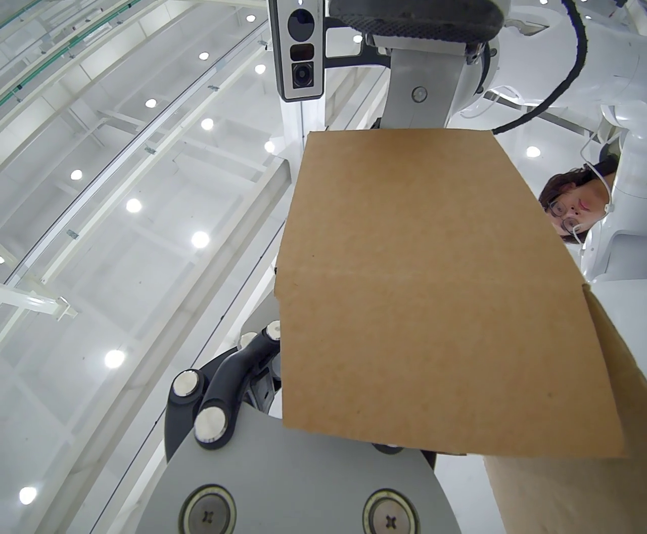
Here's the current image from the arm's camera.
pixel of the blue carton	Not in view.
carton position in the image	column 420, row 287
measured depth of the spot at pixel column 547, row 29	15 cm.
